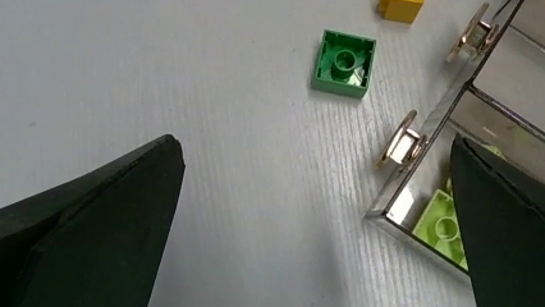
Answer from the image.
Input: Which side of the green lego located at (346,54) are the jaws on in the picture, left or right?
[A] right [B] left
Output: B
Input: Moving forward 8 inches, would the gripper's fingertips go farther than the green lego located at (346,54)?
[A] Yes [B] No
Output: A
